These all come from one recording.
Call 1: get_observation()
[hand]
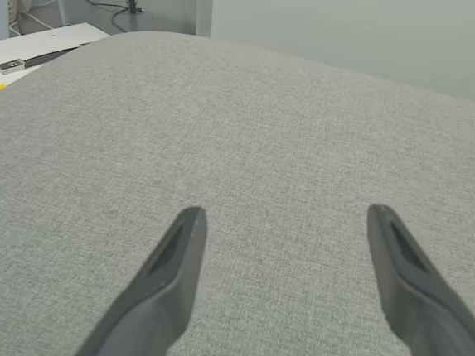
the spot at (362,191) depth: 10 in.
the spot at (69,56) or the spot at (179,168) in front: The spot at (179,168).
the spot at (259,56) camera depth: 16 in.
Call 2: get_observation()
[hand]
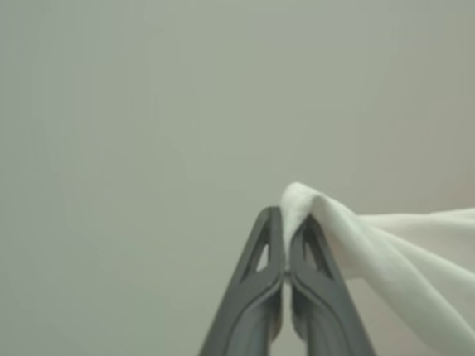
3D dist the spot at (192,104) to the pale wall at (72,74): 3 in.
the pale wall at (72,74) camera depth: 9 in.
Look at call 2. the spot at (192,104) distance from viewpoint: 9 in.
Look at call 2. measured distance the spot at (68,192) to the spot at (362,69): 7 in.
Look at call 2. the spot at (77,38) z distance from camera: 9 in.
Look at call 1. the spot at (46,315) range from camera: 7 in.
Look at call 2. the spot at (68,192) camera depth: 9 in.
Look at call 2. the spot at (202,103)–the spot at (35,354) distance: 7 in.
